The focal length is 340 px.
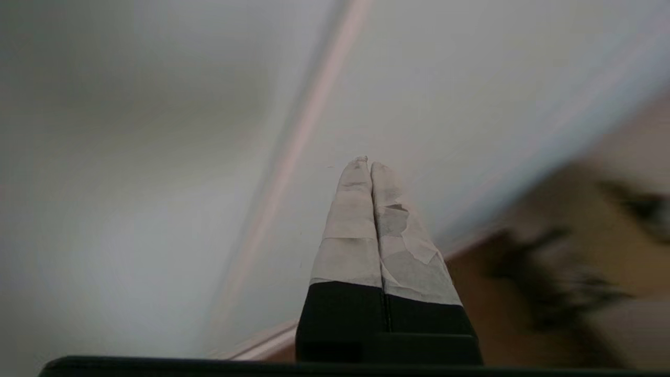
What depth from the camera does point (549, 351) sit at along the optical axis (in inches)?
52.00

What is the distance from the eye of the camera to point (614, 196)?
3.761 feet

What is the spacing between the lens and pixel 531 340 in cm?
134.6

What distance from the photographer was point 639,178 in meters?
1.244

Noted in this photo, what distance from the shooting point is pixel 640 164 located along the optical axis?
1.237 metres

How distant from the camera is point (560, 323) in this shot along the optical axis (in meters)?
1.420

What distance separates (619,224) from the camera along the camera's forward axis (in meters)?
1.094

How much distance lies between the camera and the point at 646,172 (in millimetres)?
1227

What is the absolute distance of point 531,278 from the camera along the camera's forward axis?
156.4cm
